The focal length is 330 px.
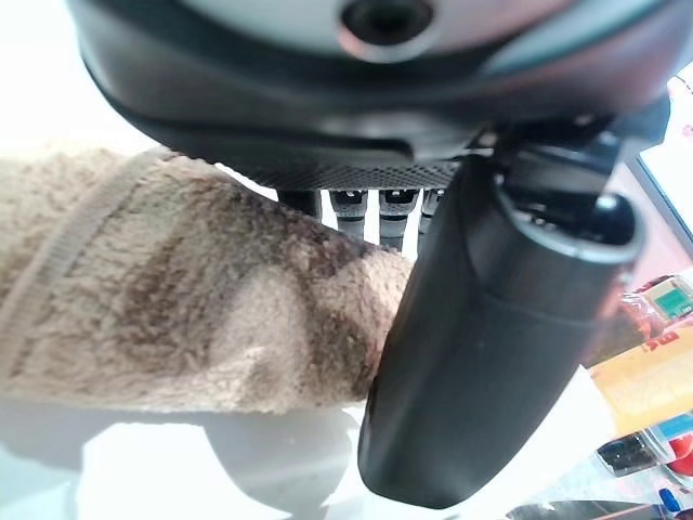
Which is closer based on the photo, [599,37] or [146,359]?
[599,37]

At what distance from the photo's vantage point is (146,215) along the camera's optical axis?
0.08 metres

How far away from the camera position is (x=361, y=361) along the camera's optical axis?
0.10 meters

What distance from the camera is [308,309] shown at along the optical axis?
91mm

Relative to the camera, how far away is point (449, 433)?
0.07 metres

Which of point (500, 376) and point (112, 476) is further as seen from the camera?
point (112, 476)

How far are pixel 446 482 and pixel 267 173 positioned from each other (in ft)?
0.28

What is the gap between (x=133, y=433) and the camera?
0.336 feet

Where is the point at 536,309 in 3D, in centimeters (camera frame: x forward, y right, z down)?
(5.4, 2.8, 0.6)

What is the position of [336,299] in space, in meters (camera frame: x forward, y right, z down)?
(0.096, -0.008, 0.008)

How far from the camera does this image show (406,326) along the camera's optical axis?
0.07 metres

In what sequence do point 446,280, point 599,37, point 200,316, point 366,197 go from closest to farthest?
point 599,37 < point 446,280 < point 200,316 < point 366,197

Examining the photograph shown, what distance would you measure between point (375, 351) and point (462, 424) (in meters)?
0.03

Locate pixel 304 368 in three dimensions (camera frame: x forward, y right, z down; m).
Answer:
(0.090, -0.016, 0.026)

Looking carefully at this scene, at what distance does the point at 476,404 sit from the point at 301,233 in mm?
65

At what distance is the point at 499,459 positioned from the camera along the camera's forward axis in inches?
2.95

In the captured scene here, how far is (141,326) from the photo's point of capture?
2.92 inches

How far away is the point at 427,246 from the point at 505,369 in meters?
0.03

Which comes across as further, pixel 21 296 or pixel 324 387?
pixel 324 387

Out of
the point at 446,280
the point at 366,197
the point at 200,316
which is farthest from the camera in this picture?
the point at 366,197

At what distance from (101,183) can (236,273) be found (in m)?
0.04

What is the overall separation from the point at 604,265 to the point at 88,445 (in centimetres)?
13.5

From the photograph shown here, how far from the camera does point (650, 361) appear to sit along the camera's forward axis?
30.2 centimetres
